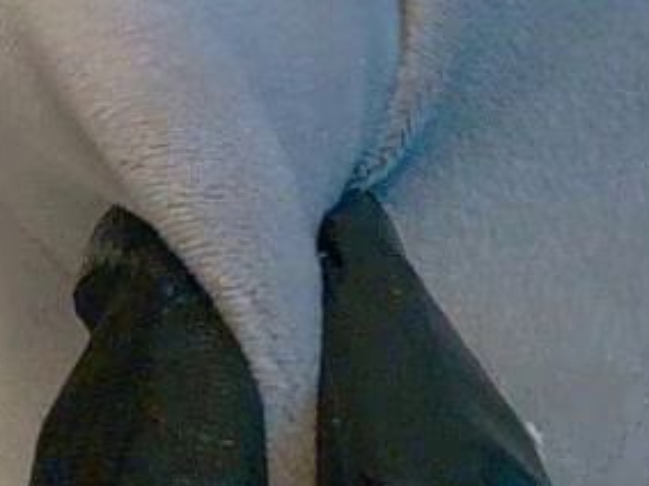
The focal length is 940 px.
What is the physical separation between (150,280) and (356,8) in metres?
0.037

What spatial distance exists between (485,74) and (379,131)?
16mm

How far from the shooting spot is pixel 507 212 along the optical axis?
105 millimetres

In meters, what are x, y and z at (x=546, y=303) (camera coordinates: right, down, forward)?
(0.022, 0.006, 0.101)

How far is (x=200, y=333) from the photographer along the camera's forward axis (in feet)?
0.221

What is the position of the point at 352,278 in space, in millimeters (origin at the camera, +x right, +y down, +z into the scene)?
(2, 3, 74)

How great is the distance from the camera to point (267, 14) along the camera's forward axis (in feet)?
0.262

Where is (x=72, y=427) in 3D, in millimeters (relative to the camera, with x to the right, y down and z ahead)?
(-18, 13, 65)

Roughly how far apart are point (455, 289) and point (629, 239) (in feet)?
0.065

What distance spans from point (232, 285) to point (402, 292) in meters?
0.013

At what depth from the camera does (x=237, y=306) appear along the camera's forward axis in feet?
0.226

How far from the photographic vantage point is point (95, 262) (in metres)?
0.073

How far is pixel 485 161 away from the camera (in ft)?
0.345

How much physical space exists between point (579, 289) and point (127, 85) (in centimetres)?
5.4

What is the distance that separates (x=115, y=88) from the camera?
7.1 cm

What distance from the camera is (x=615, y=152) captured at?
108 mm

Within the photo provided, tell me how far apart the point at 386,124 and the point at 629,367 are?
3.4 centimetres

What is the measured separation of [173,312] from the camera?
0.068 meters
